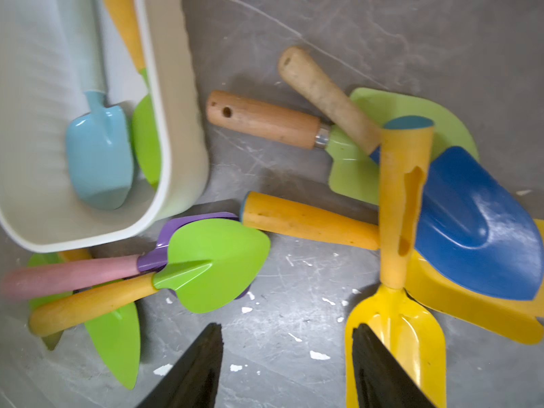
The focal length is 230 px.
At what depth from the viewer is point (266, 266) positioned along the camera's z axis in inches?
7.85

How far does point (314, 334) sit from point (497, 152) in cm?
18.4

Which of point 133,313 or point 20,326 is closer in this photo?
point 133,313

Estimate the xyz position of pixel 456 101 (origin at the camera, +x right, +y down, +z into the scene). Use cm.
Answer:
(13.0, -6.7, 15.6)

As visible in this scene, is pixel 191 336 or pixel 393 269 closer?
pixel 393 269

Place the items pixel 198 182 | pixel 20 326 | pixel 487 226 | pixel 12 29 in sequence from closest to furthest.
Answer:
pixel 487 226
pixel 198 182
pixel 12 29
pixel 20 326

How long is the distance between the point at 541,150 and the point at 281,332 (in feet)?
0.74

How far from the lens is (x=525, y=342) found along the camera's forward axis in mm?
135

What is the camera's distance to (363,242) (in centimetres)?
16.3

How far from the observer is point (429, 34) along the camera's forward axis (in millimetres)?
159

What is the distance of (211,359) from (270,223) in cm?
9.2

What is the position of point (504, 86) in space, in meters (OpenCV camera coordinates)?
(0.157, -0.074, 0.149)

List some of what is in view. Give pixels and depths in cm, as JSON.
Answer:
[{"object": "yellow shovel", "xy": [406, 328], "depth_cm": 16.7}]

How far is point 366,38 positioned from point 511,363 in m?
0.24

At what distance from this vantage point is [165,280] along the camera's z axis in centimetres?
20.6

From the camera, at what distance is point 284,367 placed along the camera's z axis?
7.87 inches

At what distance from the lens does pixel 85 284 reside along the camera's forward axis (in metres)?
0.21

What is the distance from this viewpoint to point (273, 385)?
20.3cm
